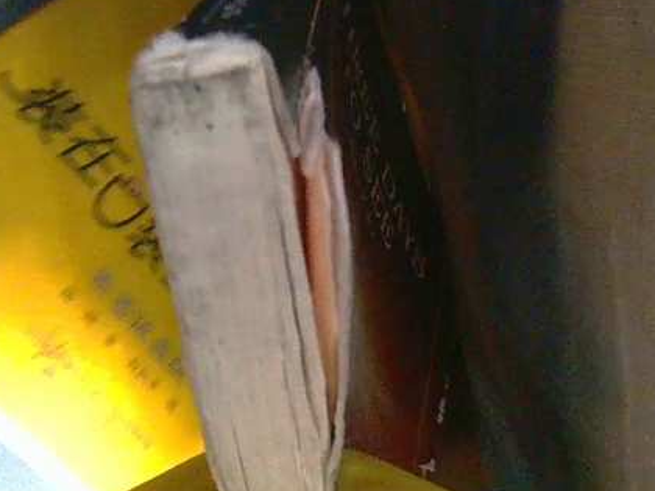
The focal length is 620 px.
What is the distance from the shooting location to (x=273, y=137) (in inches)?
2.08

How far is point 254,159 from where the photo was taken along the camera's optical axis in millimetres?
53

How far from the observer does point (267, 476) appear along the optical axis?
0.063 metres

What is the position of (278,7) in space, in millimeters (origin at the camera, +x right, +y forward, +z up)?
(-5, 63, 24)

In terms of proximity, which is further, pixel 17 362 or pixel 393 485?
pixel 17 362

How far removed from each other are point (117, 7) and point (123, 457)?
0.119 meters

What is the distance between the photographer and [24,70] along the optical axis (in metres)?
0.141

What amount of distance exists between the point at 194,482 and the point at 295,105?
5.0cm

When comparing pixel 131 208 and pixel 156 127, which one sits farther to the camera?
pixel 131 208

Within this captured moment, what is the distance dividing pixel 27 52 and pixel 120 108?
2.6 cm

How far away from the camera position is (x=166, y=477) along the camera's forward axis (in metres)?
0.078

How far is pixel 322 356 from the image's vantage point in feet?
0.202

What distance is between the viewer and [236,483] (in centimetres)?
6.4

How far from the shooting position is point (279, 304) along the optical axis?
0.057 meters

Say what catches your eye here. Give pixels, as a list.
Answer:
- yellow book (16, 226)

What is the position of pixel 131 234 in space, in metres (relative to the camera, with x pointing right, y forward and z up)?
(-0.051, 0.158, 0.003)

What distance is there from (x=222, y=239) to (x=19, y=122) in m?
0.108

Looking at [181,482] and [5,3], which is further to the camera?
[5,3]
